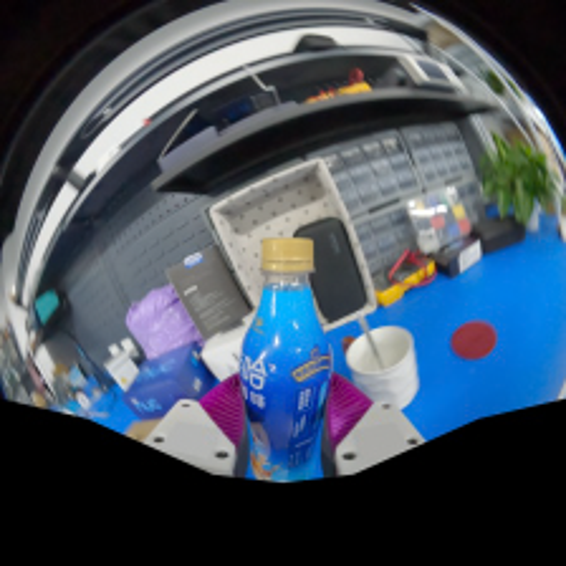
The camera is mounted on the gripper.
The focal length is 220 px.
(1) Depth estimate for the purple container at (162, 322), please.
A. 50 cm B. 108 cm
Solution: A.
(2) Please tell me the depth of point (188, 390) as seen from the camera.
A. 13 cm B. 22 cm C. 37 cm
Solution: C.
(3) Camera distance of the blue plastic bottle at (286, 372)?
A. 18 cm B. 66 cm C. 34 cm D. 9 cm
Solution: D.
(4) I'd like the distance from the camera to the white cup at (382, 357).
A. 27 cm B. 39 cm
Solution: A.
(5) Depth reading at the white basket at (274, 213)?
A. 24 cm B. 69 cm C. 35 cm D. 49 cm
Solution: D.
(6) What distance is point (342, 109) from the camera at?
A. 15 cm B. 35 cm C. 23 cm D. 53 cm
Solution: B.
